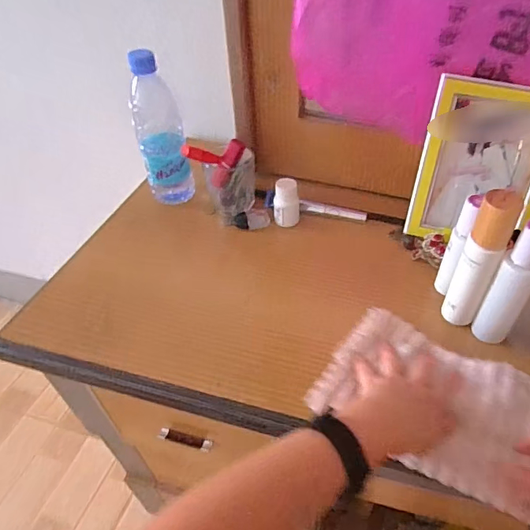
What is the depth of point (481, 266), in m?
0.479
